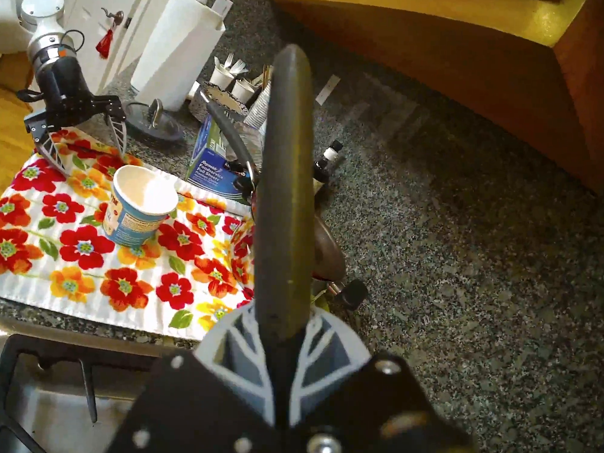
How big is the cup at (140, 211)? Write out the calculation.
True span ~ 11.3 cm
Edges: (132, 246), (150, 169)
Span in pixels = sqrt((150 - 132)**2 + (246 - 169)**2) = 79 px
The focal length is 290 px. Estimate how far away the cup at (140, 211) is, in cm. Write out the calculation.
Distance from the camera = focal length * true span / span in pixels = 290 * 11.3 / 79 = 41.5 cm
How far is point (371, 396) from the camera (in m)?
0.07
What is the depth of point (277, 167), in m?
0.10
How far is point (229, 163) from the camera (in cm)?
58.9
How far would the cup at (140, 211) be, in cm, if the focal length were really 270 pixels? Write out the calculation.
Distance from the camera = focal length * true span / span in pixels = 270 * 11.3 / 79 = 38.6 cm
